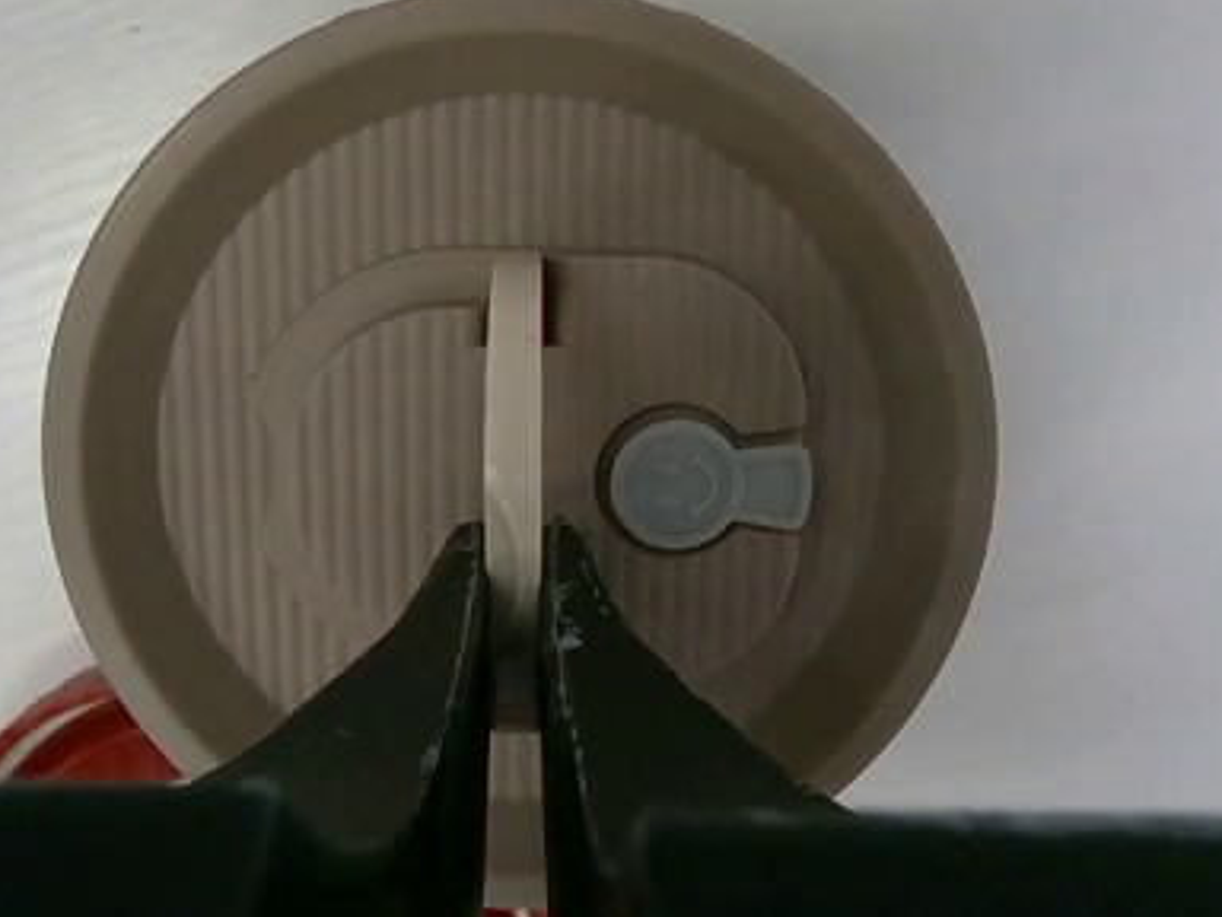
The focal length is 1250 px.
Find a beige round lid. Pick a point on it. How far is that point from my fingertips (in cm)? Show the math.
Where the fingertips would meet: at (515, 553), depth ~ 14.9 cm
Beige round lid: at (762, 364), depth ~ 14.6 cm
Forward = object depth - fingertip depth = 14.6 - 14.9 = -0.3 cm
Right of the fingertips ~ 2.9 cm
Down from the fingertips ~ -2.2 cm
Straight-line distance = sqrt(forward**2 + right**2 + down**2) = sqrt((-0.3)**2 + 2.9**2 + (-2.2)**2) = 3.7 cm
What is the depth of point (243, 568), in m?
0.155
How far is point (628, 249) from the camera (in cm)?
14.7
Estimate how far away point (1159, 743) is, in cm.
21.7
